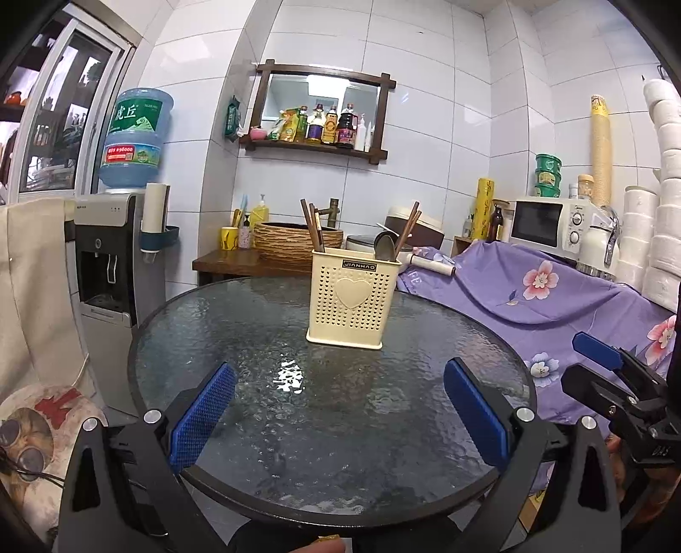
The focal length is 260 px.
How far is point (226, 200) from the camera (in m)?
1.17
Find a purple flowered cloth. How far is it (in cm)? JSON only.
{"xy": [530, 298], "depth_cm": 75.7}
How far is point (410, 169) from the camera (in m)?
1.32
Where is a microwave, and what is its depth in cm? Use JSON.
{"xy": [552, 225], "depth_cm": 79.6}
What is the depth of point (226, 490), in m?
0.15
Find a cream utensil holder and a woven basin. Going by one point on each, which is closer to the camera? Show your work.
Cream utensil holder: pixel (353, 286), depth: about 41.3 cm
Woven basin: pixel (284, 243), depth: about 94.6 cm
Compare the depths: 41.3 < 94.6
Answer: cream utensil holder
